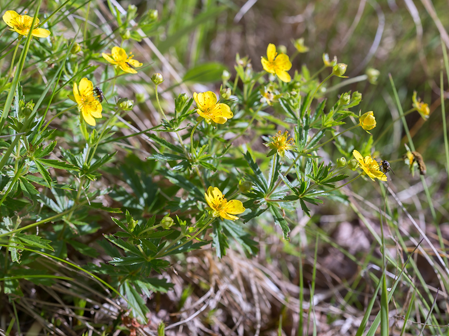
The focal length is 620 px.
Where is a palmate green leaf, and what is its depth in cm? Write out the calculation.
Position in the image: (134, 301)
Endpoints: (124, 281), (146, 321)
Size in the image = √((146 - 124)² + (321 - 281)²) = 46 px
True size ≈ 1.2 cm
Depth = focal length · true size / size in the image = 620 · 1.2 / 46 = 16.2 cm
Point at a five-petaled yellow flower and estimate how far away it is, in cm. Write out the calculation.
Position in the image: (87, 101)
Endpoints: (80, 80), (95, 124)
Size in the image = √((95 - 80)² + (124 - 80)²) = 46 px
True size ≈ 1.1 cm
Depth = focal length · true size / size in the image = 620 · 1.1 / 46 = 14.8 cm
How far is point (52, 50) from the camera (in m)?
0.17
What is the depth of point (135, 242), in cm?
15.0
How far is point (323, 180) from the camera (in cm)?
15.0
